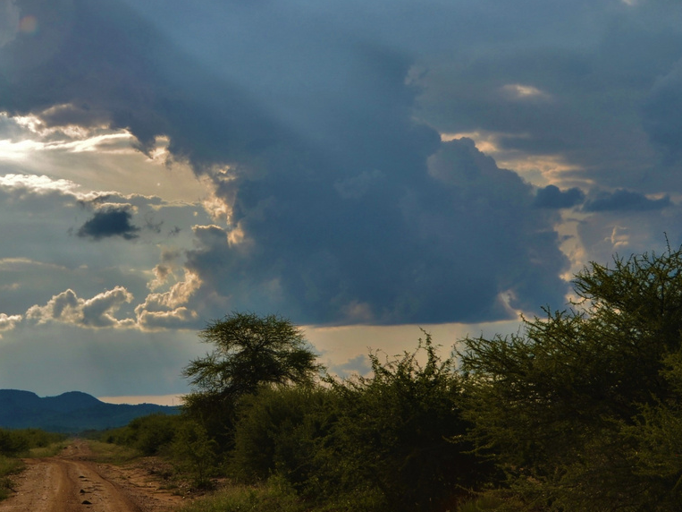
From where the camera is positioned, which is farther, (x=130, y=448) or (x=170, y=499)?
(x=130, y=448)

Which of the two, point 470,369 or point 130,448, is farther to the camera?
point 130,448

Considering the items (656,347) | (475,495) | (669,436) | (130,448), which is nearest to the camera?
(669,436)

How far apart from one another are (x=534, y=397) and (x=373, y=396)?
26.1ft

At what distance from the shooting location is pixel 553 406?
15.7 metres

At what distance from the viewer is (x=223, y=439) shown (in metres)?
45.8

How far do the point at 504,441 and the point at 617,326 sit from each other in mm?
3114

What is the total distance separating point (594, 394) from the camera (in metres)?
15.4

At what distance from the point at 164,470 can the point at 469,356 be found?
38.4m

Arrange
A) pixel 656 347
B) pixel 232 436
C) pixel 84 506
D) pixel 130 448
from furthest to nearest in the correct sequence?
1. pixel 130 448
2. pixel 232 436
3. pixel 84 506
4. pixel 656 347

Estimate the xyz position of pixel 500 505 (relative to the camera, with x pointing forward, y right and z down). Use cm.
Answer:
(1993, 339, 549)

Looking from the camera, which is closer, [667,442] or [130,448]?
[667,442]

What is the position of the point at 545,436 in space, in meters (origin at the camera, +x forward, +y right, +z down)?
(15.70, 3.46, 3.11)

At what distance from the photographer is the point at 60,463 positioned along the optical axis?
58.4 meters

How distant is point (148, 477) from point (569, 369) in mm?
36288

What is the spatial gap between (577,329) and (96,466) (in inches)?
1877

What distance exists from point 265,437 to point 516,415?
1921cm

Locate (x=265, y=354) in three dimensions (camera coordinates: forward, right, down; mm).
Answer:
(50496, -4657, 5851)

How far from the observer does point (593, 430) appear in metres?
14.6

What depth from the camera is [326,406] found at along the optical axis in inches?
1155

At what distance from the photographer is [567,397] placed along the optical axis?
15606 millimetres

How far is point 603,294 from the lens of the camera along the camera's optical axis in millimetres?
16361

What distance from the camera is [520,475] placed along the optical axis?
16653mm
